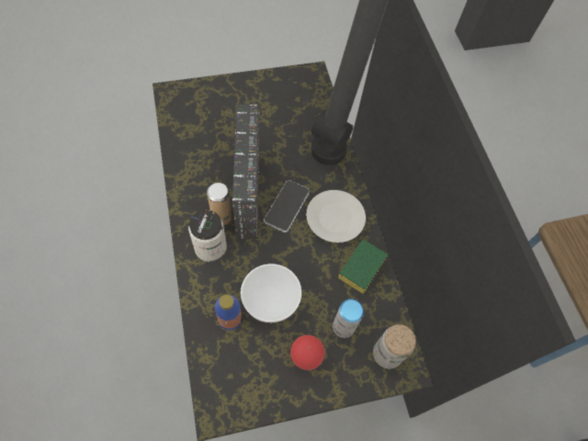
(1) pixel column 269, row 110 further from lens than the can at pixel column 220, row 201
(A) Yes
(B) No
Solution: (A)
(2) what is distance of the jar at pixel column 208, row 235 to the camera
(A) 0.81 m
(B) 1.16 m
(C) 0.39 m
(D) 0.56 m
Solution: (B)
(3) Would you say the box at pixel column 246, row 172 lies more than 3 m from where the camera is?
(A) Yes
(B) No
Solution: (B)
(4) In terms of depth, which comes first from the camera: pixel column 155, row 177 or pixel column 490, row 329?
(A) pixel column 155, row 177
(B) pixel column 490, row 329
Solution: (B)
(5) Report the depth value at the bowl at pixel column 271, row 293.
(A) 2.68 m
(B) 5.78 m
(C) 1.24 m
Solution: (C)
